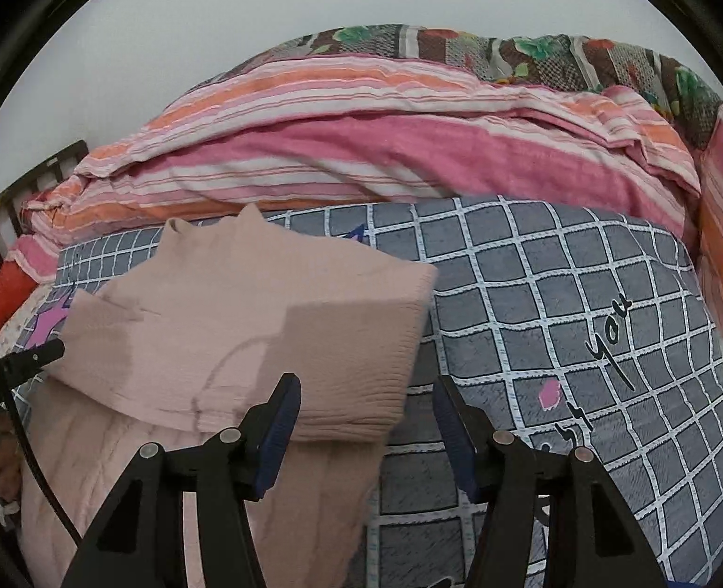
(1) Need depth of the surface at (x=537, y=441) from the camera. Roughly is fine.
Solution: 116 mm
(2) What's the depth of the surface at (x=492, y=203) in this frame? Roughly is fine.
Solution: 229 mm
(3) What's the depth to the surface at (x=232, y=262)? Roughly is fine.
Solution: 252 mm
